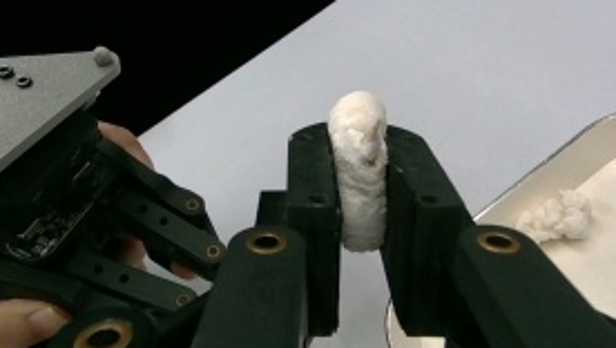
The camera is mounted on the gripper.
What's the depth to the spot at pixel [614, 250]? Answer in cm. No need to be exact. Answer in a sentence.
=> From the lens, the spot at pixel [614, 250] is about 18 cm away.
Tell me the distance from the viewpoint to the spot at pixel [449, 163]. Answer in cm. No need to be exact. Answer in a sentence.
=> Measured from the camera, the spot at pixel [449, 163] is 25 cm away.
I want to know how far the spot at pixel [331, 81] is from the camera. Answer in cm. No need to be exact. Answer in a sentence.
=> From the lens, the spot at pixel [331, 81] is about 38 cm away.
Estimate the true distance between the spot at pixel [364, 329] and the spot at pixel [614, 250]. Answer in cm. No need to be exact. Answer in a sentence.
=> The actual distance between the spot at pixel [364, 329] and the spot at pixel [614, 250] is close to 10 cm.
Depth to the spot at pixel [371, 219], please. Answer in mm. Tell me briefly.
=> The spot at pixel [371, 219] sits 94 mm from the camera.
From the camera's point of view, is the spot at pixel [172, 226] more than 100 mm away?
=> Yes
